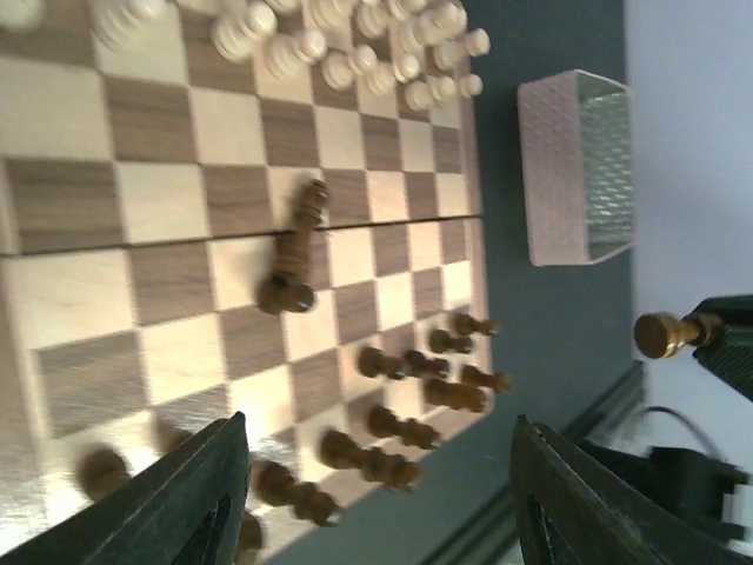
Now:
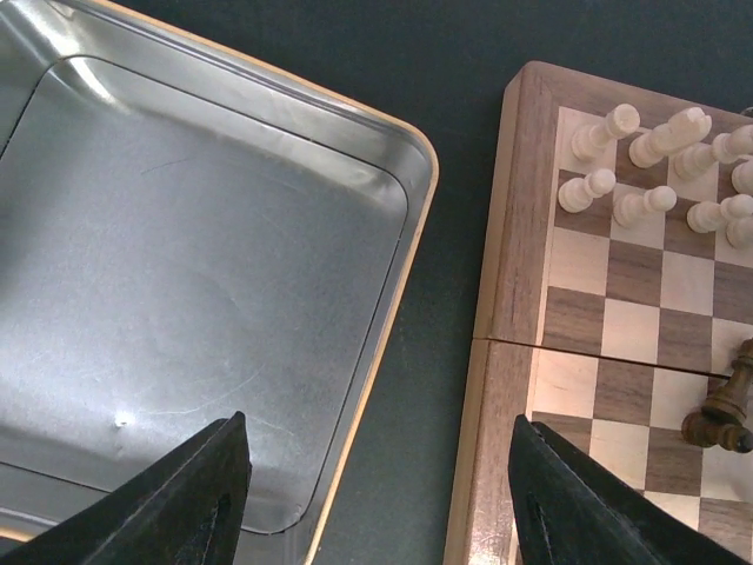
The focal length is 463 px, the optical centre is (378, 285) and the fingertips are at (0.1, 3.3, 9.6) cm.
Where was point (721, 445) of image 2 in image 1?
[287, 309]
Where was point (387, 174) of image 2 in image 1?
out of view
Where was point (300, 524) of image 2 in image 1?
out of view
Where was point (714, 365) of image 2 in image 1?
[277, 221]
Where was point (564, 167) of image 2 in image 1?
out of view
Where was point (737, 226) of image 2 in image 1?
[271, 50]
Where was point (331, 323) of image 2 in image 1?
out of view
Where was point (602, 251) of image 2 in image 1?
[92, 92]
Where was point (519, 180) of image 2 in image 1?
out of view
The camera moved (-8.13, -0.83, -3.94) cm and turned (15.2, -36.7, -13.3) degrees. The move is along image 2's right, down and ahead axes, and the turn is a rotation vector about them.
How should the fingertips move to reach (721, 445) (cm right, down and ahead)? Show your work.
Match in image 1: (287, 309)
Lens distortion: small
With the camera's turn undone = (287, 309) rotated by (-15.2, 36.7, 13.3) degrees = (581, 462)
Parallax in x = 581 − 721 = -140 px
Pixels from centre = 581 − 378 = 203 px
Depth = (focal length × move right − pixels from centre × move ahead) / parallax = (463 × (-8.13) − 203 × (-3.94)) / (-140) = (-3764.19 − (-799.82)) / (-140) = -2964.37 / (-140) = 21.2 cm
Right of the camera ≈ 16.0 cm
Down from the camera ≈ 7.4 cm
From the fingertips = (right, down, depth) − fingertips = (16.0, 7.4, 21.2) − (0.1, 3.3, 9.6) = (15.9, 4.1, 11.6) cm
Would closing now pinch that exact spot? no
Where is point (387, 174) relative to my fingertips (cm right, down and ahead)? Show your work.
Match in image 1: out of view, so can't triangulate
Estimated depth ≈ 23.0 cm
Right of the camera = (x − centre x) × depth / focal length = (387 − 378) × 23.0 / 463 = 0.4 cm
Down from the camera = (y − centre y) × depth / focal length = (174 − 285) × 23.0 / 463 = -5.5 cm
From the fingertips = (right, down, depth) − fingertips = (0.4, -5.5, 23.0) − (0.1, 3.3, 9.6) = (0.3, -8.8, 13.4) cm
Would closing now pinch that exact spot? no
